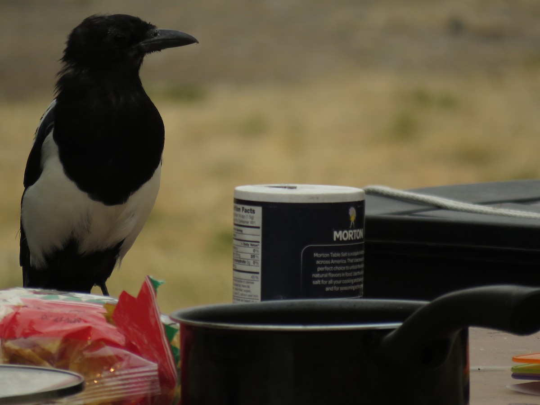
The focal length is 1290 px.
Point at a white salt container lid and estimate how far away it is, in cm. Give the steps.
Position in the image: (298, 192)
Edges: (234, 192), (365, 195)
Size in the image = √((365 − 234)² + (195 − 192)²) = 131 px
Physical size ≈ 8.3 cm
Distance = focal length × physical size / size in the image = 1290 × 8.3 / 131 = 81.7 cm
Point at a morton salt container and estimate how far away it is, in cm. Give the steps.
Position in the image: (297, 242)
Edges: (234, 249), (363, 236)
Size in the image = √((363 − 234)² + (249 − 236)²) = 130 px
Physical size ≈ 8.3 cm
Distance = focal length × physical size / size in the image = 1290 × 8.3 / 130 = 82.4 cm
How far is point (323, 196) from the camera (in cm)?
81.4
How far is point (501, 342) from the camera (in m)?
0.883
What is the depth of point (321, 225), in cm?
81.0
